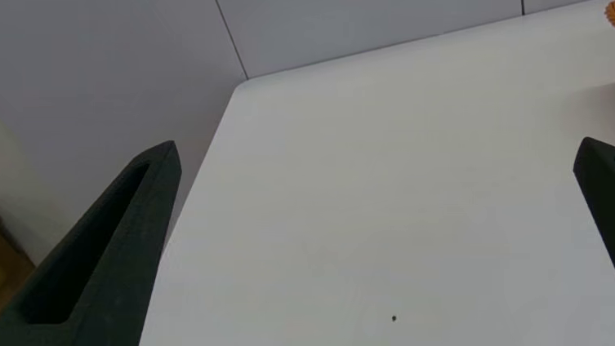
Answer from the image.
**How far is the surface at column 34, row 92 to the surface at column 441, row 341? Give it in centimeters. Number only.**
69.6

**Estimate depth: the surface at column 34, row 92. Give it in centimeters. Number only.**
79.0

**Say the depth of the surface at column 225, row 179. Give it in centimeters. Number only.**
57.0

**How much further away from here is the surface at column 351, row 66 than the surface at column 441, row 341? Give it in centimeters. Number only.**
35.7

**what is distance of the surface at column 391, row 192 to the camera
Give it in centimeters. Number only.**
47.4

**Guess how far the surface at column 421, row 77 is from the lens. Give it in centimeters. Number only.**
62.5

